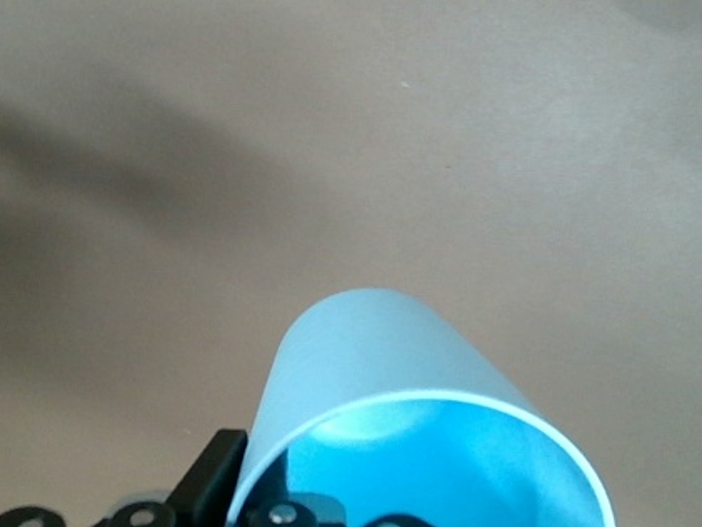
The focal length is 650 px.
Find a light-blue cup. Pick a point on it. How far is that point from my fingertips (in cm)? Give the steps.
Where the fingertips would meet: at (245, 459), depth ≈ 16.4 cm
Light-blue cup: at (392, 421), depth ≈ 21.5 cm
Forward = object depth - fingertip depth = 21.5 - 16.4 = 5.1 cm
Right of the fingertips ≈ 4.6 cm
Down from the fingertips ≈ 0.6 cm
Straight-line distance = sqrt(forward^2 + right^2 + down^2) = sqrt(5.1^2 + 4.6^2 + 0.6^2) = 6.9 cm
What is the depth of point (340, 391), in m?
0.133
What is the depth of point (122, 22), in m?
0.379
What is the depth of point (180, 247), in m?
0.414
